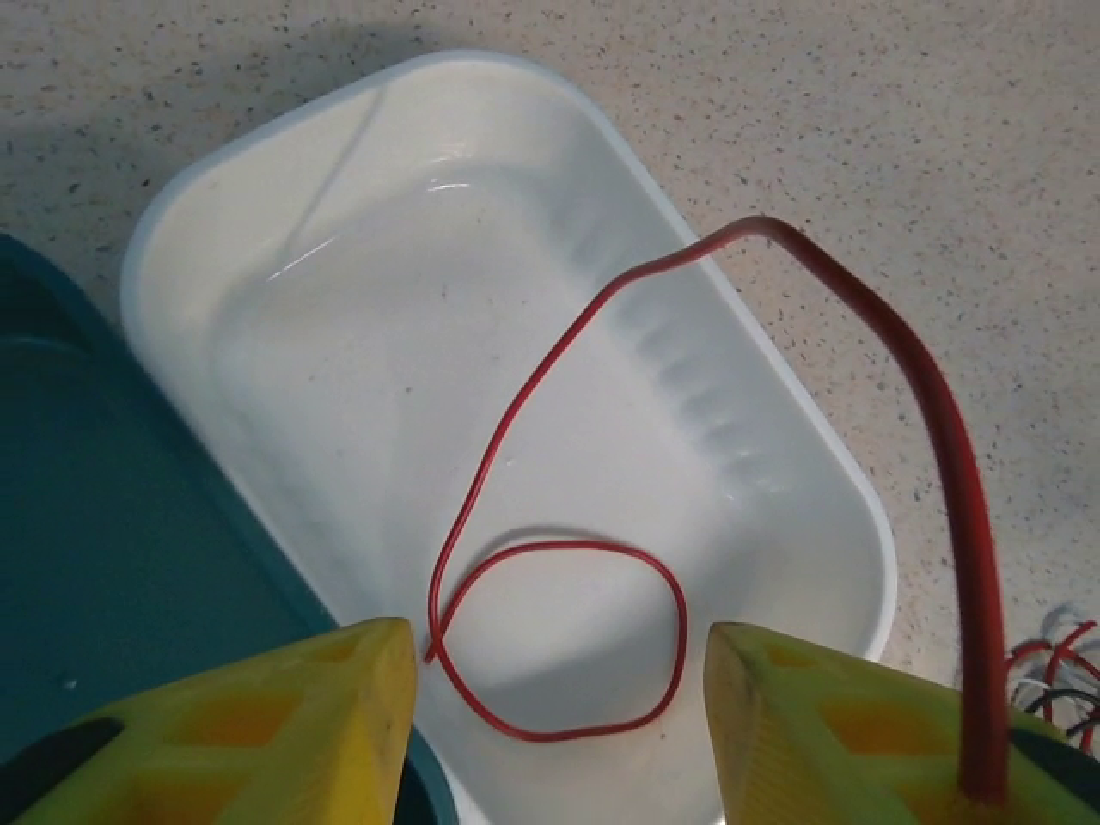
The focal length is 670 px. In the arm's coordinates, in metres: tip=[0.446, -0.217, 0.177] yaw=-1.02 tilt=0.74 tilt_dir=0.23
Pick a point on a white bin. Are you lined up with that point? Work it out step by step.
White bin: pixel (342, 325)
Spot straight below the gripper: (441, 601)
Offset right in the picture ≈ -0.041 m
Offset up in the picture ≈ 0.099 m
Picture right, in the arm's axes = (cos(yaw), sin(yaw)) = (cos(-1.02), sin(-1.02)) = (0.523, -0.852)
Picture up, in the arm's axes = (-sin(yaw), cos(yaw)) = (0.852, 0.523)
Move = offset right · picture right + offset up · picture up = -0.041 · (0.523, -0.852) + 0.099 · (0.852, 0.523) = (0.063, 0.087) m
New position = tip + move = (0.446, -0.217) + (0.063, 0.087) = (0.509, -0.130) m
Length of the move = √(0.063² + 0.087²) = 0.107 m
Lined up (within 0.02 m)? 0.107 ≥ 0.02, so no
